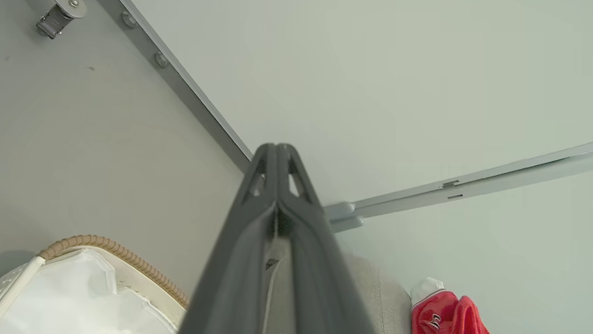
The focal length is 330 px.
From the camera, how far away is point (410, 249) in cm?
104.3

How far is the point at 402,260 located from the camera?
1.089 meters

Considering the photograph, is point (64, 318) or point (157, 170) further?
point (157, 170)

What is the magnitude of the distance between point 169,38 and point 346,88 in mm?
375

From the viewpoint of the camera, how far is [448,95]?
0.670 m

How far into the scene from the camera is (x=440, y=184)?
2.781 feet

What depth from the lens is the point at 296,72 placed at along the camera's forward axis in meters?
0.660

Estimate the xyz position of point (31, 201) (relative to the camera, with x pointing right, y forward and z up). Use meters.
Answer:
(-0.370, 0.429, -0.050)

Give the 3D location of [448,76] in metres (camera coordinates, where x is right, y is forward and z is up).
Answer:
(0.291, 0.642, 0.174)

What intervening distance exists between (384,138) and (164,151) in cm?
48.3

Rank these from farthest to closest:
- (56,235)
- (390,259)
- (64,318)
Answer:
(390,259) → (56,235) → (64,318)

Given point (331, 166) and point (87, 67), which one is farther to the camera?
point (331, 166)

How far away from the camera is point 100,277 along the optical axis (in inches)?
15.53

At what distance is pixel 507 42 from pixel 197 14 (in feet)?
1.841

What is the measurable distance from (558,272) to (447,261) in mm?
318

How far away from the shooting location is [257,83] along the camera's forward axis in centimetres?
68.7

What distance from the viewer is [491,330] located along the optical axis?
1329 millimetres

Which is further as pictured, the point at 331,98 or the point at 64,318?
the point at 331,98

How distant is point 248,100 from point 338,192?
14.00 inches

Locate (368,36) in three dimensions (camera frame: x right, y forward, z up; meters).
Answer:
(0.131, 0.597, 0.239)

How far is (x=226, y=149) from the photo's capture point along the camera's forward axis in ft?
2.871

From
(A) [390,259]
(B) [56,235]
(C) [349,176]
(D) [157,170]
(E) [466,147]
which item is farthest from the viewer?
(A) [390,259]

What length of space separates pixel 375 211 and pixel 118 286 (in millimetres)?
686
